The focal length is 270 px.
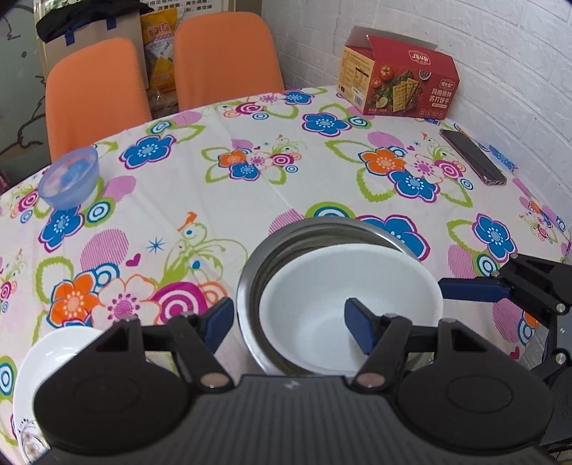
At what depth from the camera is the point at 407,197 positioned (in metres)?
0.311

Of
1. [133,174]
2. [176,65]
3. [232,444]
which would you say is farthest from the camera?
[176,65]

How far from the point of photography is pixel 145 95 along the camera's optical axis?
627 mm

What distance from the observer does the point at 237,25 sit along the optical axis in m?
0.665

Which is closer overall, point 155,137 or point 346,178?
point 346,178

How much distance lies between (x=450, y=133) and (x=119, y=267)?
0.579 meters

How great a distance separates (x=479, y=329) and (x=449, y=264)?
0.078 meters

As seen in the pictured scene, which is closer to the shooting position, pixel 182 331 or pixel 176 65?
pixel 182 331

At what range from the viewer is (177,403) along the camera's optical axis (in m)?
0.049

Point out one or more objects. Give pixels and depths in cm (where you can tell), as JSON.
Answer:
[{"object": "white plate", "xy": [54, 358]}, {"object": "wider steel bowl", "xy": [247, 279], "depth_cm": 16.2}, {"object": "white bowl", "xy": [322, 283], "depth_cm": 15.0}, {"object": "phone", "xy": [472, 157], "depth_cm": 39.0}, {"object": "red cracker box", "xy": [400, 86], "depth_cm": 40.5}, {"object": "pale blue bowl", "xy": [68, 179]}]

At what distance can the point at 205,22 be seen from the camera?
609mm

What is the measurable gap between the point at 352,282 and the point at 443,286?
0.081 metres

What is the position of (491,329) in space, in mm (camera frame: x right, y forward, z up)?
(201, 206, -94)

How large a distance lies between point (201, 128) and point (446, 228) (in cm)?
37.5

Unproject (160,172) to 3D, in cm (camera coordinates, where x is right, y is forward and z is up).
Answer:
(-17.3, 30.3, 8.4)

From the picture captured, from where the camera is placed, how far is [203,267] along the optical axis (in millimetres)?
228

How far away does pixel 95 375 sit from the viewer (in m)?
0.050

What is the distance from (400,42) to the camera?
1.195 feet
